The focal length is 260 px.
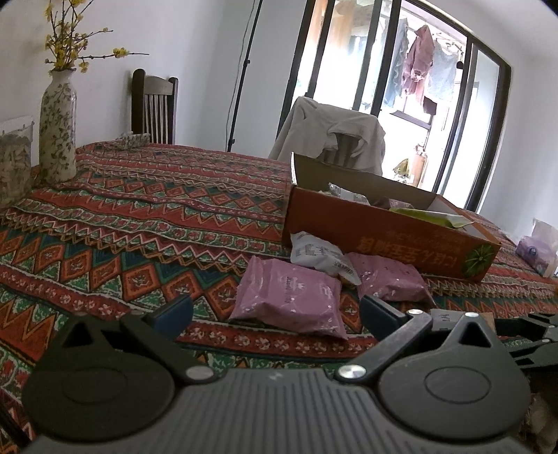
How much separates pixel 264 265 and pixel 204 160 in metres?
0.427

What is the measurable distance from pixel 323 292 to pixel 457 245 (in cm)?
21.8

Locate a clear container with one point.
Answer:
[14, 168]

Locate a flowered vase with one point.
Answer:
(58, 140)

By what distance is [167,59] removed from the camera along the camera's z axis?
2.882ft

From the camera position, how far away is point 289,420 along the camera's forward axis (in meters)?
0.043

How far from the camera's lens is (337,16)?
5.326 feet

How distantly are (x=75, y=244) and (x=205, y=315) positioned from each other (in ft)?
0.527

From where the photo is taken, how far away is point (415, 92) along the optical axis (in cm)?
274.4

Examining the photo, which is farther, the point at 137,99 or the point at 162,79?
the point at 162,79

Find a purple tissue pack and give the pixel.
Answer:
(534, 248)

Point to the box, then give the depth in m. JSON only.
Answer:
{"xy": [384, 238], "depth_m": 0.283}

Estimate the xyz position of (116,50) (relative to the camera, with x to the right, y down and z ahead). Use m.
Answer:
(-0.318, -0.362, 0.347)

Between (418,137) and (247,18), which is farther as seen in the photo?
(418,137)

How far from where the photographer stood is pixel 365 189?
0.486 m

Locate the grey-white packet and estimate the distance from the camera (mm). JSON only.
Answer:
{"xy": [317, 253], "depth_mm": 239}

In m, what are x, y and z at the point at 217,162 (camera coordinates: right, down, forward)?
(-0.138, -0.163, 0.581)

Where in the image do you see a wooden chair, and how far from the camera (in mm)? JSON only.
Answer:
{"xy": [153, 105], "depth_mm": 842}

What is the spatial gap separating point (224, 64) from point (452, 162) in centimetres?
228.9

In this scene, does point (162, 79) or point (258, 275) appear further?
point (162, 79)

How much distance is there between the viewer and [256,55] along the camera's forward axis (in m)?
1.601

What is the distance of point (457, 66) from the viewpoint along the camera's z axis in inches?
86.40

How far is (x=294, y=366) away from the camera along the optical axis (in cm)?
15.8
